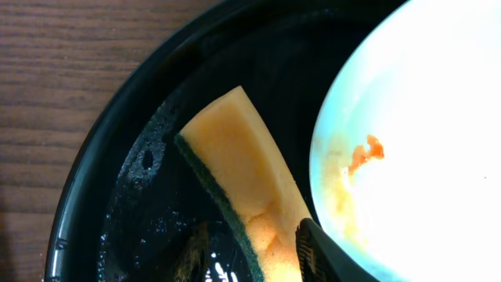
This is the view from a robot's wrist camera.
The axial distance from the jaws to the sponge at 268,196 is 2.2 cm.
